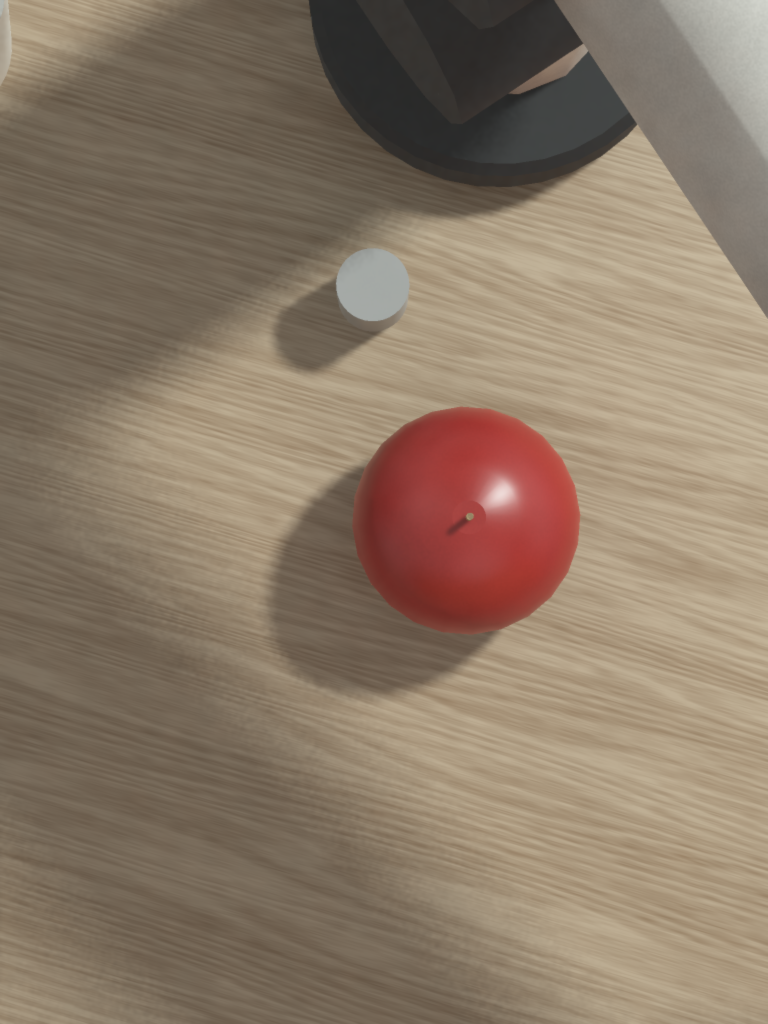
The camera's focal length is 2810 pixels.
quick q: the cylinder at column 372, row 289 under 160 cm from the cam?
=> yes
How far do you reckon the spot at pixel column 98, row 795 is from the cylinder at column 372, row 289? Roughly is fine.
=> 22 cm
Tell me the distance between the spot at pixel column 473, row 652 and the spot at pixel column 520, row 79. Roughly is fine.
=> 26 cm
